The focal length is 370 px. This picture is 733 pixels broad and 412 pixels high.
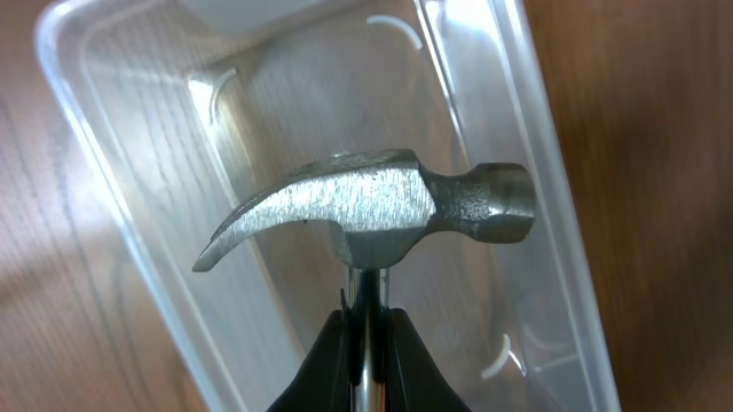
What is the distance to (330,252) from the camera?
0.866 ft

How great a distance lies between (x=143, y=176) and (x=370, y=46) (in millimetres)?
176

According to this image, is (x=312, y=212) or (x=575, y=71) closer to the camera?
(x=312, y=212)

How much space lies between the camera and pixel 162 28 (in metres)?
0.233

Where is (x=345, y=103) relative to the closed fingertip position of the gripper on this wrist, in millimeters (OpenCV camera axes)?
(-11, -101, 149)

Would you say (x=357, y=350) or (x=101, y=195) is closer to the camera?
(x=357, y=350)

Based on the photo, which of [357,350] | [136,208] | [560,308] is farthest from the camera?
[560,308]

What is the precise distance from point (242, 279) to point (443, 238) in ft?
0.484

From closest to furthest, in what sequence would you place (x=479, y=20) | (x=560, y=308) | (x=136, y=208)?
(x=479, y=20)
(x=136, y=208)
(x=560, y=308)

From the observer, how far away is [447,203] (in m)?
0.077

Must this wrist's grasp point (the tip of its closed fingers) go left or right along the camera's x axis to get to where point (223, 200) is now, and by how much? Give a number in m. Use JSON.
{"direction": "left", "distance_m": 0.096}

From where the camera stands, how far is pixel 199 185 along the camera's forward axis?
25.4 centimetres

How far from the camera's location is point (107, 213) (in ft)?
0.841

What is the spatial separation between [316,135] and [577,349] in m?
0.255

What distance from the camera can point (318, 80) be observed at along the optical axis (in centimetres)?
24.0

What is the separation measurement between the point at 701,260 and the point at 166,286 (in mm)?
393

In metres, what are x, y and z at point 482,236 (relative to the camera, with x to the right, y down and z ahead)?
(0.026, 0.007, 0.080)

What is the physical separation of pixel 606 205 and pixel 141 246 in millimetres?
331

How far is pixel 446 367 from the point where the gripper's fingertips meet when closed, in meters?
0.221

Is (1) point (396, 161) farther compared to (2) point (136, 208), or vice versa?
(2) point (136, 208)

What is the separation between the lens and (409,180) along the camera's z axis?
7.4cm

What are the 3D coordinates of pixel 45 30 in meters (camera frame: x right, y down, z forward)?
(-0.200, -0.109, 0.232)

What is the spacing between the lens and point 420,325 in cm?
27.7

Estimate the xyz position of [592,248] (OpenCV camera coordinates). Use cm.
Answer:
(16.7, 3.2, 26.8)

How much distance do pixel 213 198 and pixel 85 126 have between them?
0.095m

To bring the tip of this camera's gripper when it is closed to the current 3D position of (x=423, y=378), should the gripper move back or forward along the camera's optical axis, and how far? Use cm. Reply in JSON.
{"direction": "back", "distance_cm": 3.3}

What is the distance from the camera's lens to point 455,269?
0.269 meters
